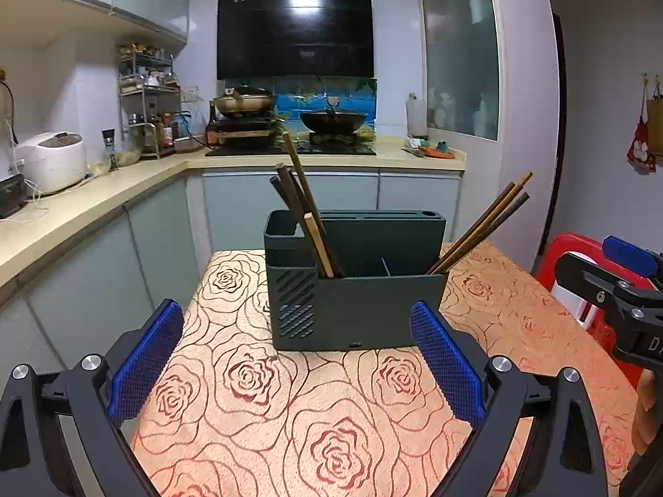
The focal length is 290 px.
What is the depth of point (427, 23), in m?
1.256
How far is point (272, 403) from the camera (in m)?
0.270
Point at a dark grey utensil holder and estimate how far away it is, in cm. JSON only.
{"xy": [360, 306], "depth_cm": 31.3}
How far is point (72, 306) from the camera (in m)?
0.504
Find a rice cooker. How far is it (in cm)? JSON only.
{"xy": [52, 160], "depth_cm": 70.0}
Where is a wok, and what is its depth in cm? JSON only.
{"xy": [333, 121], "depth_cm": 120.5}
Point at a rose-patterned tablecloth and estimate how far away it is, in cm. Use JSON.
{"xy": [295, 419], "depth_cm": 25.0}
